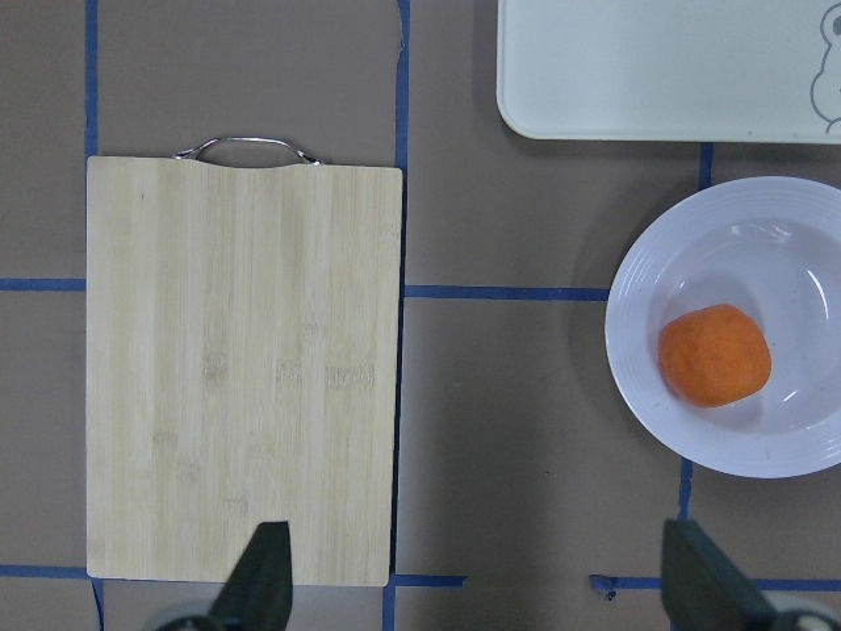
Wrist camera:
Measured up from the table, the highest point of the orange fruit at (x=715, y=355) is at 43 mm.
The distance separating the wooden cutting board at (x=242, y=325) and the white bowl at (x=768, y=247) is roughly 409 mm.
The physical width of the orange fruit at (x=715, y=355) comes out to 77 mm.
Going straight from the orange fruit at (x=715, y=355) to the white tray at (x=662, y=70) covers 223 mm.
